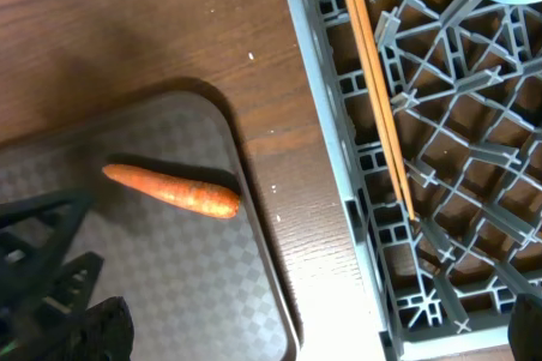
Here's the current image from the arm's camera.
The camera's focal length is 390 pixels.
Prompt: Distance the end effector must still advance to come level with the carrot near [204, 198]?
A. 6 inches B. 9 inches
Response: B

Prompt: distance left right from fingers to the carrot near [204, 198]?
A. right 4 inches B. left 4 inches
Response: B

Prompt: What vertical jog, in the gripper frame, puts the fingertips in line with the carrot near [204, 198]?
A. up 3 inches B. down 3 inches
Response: B

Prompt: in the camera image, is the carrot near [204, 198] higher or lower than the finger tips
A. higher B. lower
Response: A

